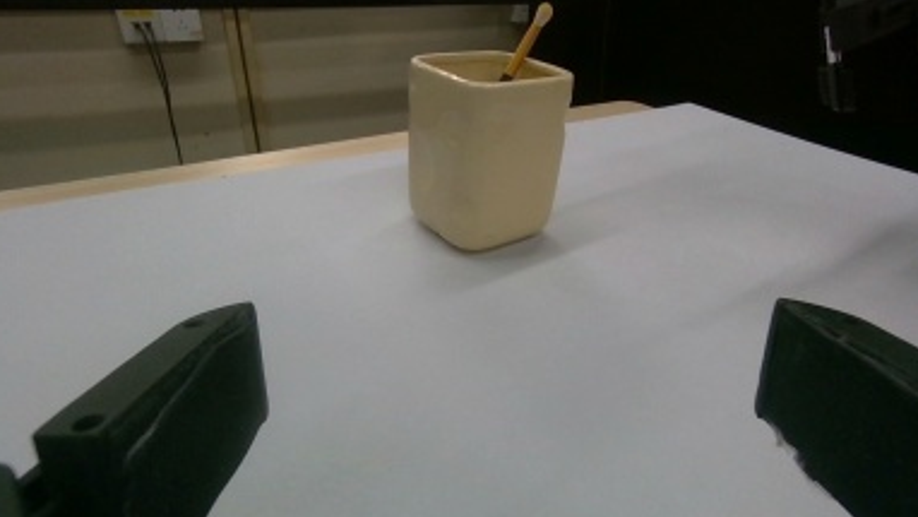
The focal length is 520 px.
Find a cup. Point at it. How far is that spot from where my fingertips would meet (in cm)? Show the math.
Where the fingertips would meet: at (504, 320), depth ≈ 11.4 cm
Cup: at (486, 147), depth ≈ 29.9 cm
Forward = object depth − fingertip depth = 29.9 − 11.4 = 18.5 cm
Right of the fingertips ≈ 0.6 cm
Down from the fingertips ≈ -8.7 cm
Total distance = √(forward² + right² + down²) = √(18.5² + 0.6² + (-8.7)²) = 20.5 cm
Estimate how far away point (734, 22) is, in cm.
109.4
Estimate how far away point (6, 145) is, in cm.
113.4
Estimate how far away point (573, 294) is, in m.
0.316
